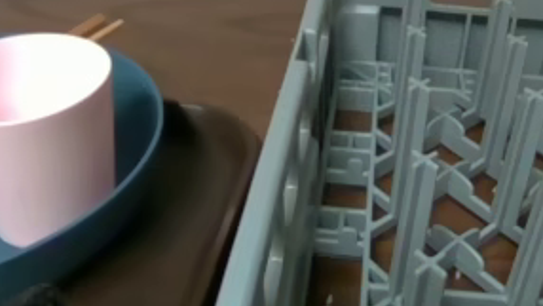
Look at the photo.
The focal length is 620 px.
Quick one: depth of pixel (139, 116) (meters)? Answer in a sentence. From the lens, pixel (139, 116) is about 0.351 m away.
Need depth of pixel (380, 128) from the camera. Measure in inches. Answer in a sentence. The camera is separated from pixel (380, 128) by 15.6 in.
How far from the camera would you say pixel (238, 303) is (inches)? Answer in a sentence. The distance from the camera to pixel (238, 303) is 6.7 in.
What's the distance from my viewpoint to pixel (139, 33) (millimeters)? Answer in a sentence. From the lens, pixel (139, 33) is about 508 mm away.
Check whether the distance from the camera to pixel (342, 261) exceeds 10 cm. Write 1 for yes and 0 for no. 1
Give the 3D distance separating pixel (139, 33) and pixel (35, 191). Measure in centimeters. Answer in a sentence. The distance of pixel (139, 33) from pixel (35, 191) is about 25.3 cm.
